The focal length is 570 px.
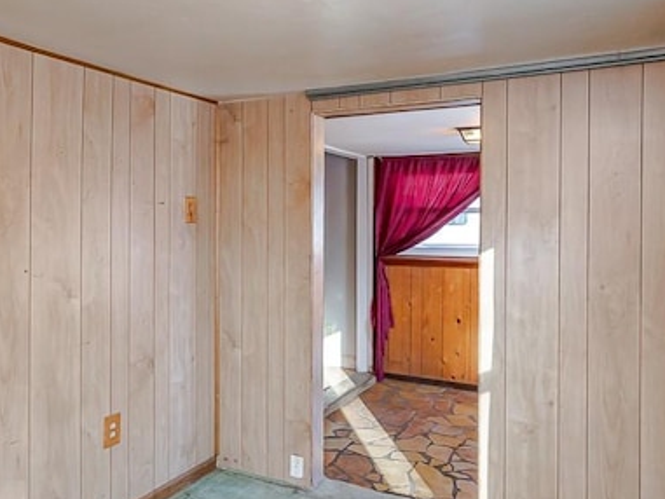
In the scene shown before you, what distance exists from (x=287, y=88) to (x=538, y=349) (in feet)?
5.85

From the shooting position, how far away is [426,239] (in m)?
5.44

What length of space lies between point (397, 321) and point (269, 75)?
10.7 feet

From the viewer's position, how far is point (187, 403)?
3.16 m

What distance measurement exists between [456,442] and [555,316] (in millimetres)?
1727

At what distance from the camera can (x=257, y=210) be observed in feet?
10.7

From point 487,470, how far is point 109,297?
1.95 meters

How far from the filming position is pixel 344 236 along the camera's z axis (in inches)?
219

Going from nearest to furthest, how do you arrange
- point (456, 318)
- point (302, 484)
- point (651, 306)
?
point (651, 306) → point (302, 484) → point (456, 318)

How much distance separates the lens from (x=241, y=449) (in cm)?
334

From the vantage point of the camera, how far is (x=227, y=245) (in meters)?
3.34

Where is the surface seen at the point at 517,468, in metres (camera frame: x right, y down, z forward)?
(0.84, 1.00, 2.69)

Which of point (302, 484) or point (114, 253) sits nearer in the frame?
point (114, 253)

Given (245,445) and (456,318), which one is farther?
(456,318)

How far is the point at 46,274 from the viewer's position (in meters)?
2.35

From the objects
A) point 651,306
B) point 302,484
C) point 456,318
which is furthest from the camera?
point 456,318

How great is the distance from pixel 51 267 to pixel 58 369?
1.44 feet

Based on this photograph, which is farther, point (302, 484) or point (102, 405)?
point (302, 484)

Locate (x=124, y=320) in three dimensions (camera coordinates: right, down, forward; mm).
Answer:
(-1008, 341, 2733)

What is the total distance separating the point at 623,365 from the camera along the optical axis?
8.18 ft

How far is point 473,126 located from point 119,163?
240 centimetres

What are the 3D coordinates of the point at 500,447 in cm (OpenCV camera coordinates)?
(77, 92, 272)

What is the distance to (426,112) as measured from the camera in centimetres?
350
